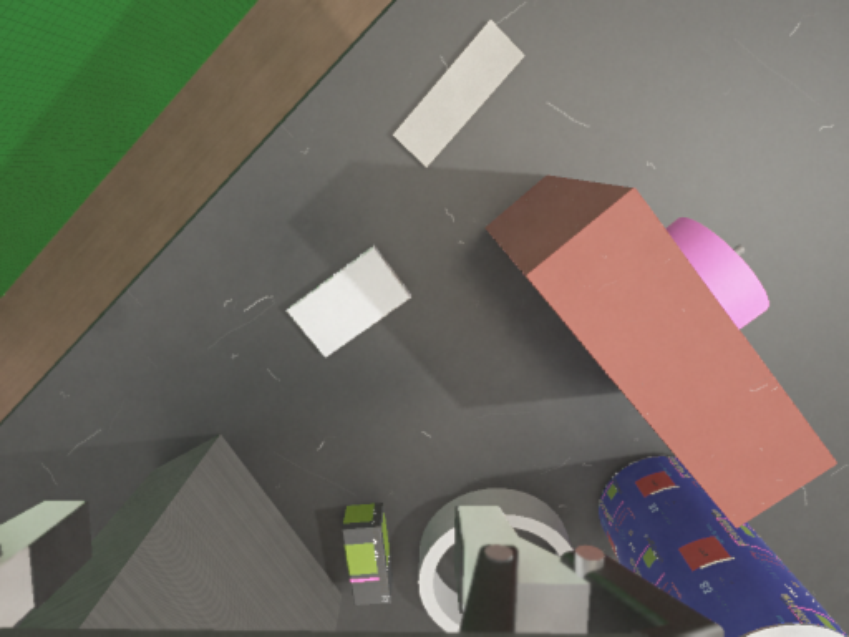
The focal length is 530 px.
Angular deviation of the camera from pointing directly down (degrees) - 17 degrees
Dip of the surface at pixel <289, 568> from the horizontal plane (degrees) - 90 degrees
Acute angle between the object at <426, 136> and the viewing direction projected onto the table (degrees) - 43 degrees
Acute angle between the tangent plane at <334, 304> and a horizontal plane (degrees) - 0 degrees
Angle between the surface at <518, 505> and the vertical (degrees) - 0 degrees
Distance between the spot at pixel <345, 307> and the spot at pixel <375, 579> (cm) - 15.8 centimetres
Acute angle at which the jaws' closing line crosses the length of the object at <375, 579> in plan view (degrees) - 83 degrees
